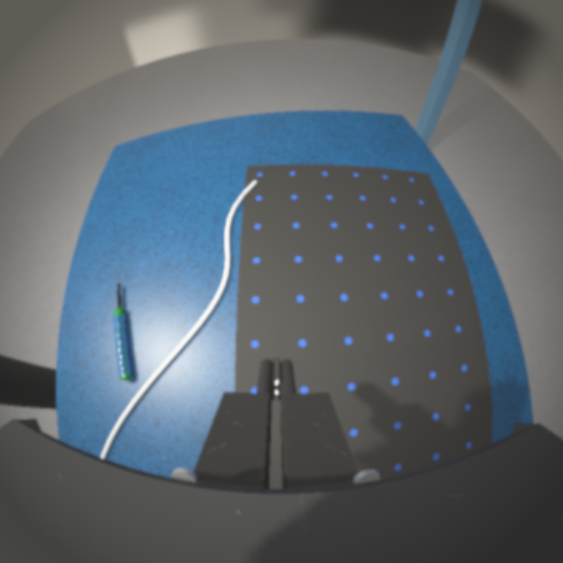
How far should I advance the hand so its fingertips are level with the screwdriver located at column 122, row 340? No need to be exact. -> 9 cm
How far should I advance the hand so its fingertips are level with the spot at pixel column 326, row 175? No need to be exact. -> 21 cm
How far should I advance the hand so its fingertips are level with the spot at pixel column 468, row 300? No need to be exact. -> 12 cm
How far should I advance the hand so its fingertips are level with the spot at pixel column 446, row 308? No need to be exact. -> 11 cm
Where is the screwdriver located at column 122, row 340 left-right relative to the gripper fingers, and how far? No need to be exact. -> 16 cm to the left
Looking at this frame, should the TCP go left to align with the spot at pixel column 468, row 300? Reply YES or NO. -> NO
